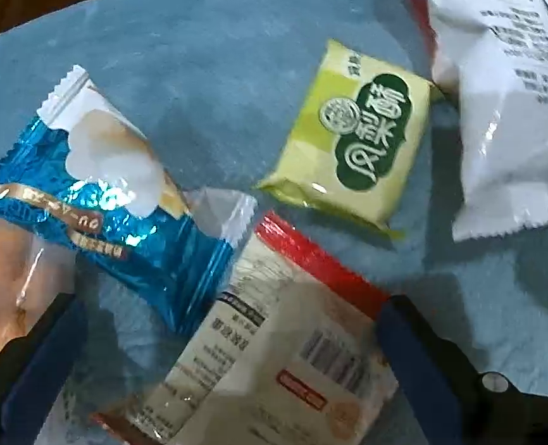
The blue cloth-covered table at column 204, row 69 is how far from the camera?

5.4 in

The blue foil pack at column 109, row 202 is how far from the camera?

3.4 in

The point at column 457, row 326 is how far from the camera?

4.5 in

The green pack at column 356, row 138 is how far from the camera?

4.5 in

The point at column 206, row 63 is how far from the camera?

5.5 in

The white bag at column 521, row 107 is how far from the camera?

3.2 in

